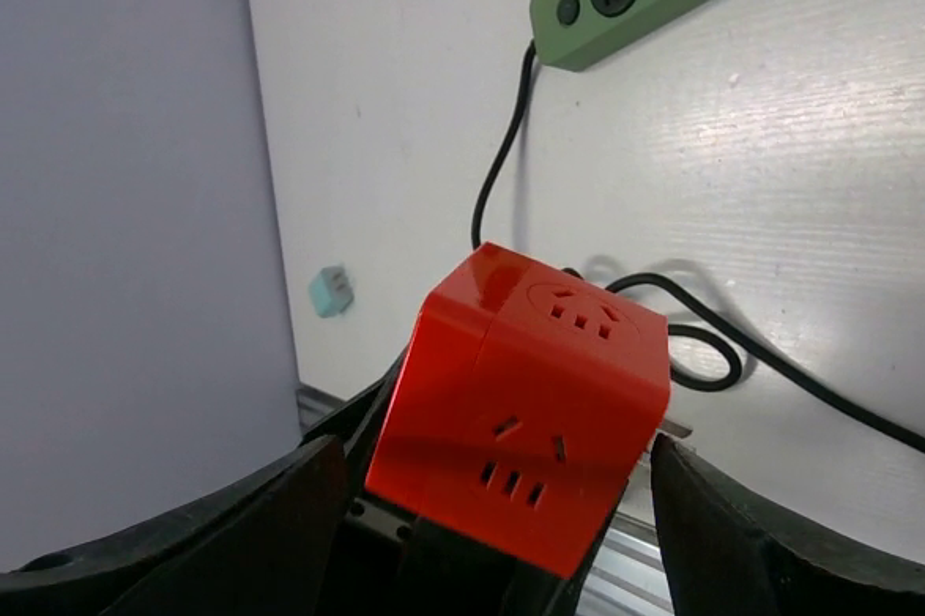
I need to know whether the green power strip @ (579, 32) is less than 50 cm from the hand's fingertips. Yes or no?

yes

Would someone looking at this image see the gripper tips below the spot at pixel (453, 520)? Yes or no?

no

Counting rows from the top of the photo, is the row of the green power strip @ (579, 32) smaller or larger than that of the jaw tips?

smaller

